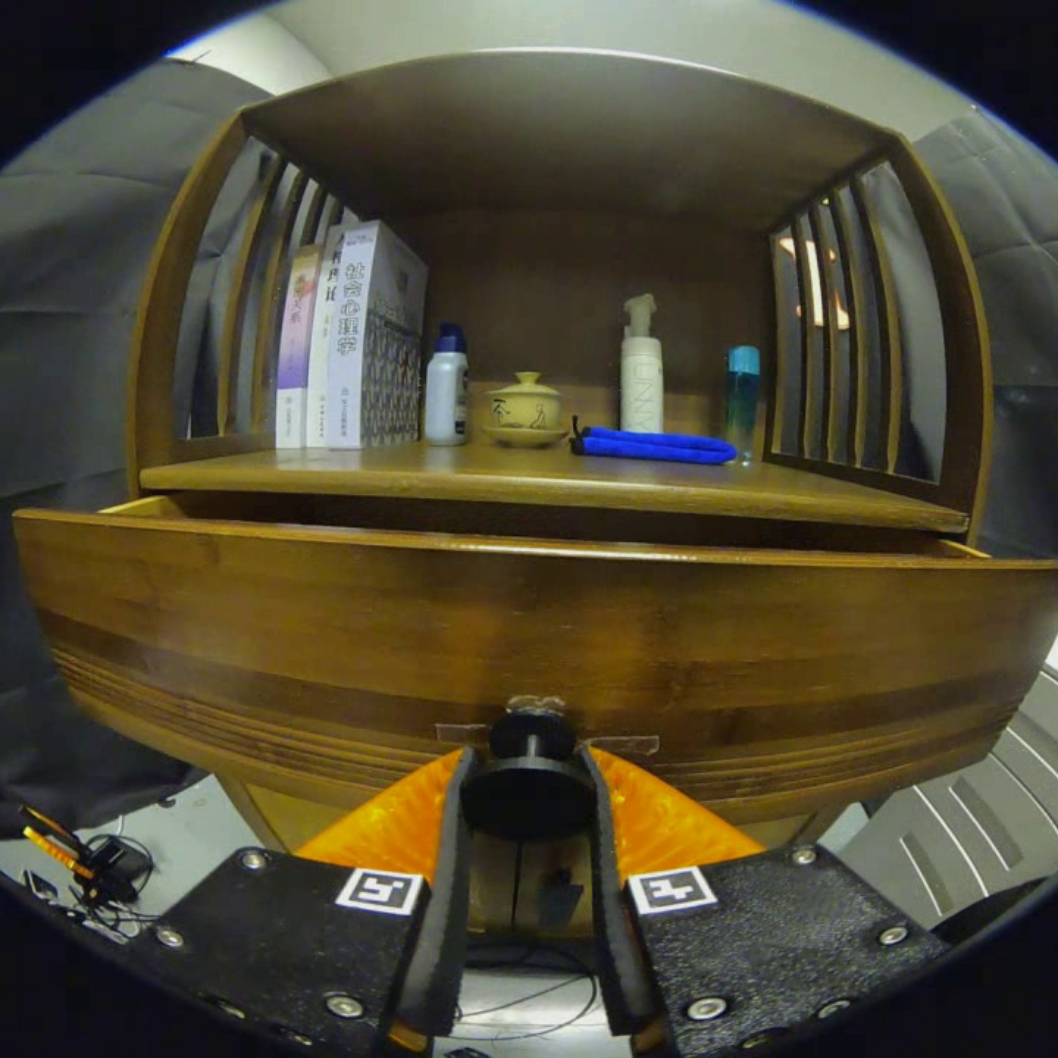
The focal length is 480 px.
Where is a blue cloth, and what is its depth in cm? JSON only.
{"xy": [656, 445], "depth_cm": 38.7}
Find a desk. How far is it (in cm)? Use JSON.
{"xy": [513, 478], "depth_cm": 22.5}
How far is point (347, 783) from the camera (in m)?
0.151
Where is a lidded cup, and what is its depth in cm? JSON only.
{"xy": [525, 407], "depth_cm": 42.8}
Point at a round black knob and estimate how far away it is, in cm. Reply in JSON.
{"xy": [529, 785], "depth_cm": 11.0}
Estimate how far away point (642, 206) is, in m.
0.429
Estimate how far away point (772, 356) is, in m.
0.501
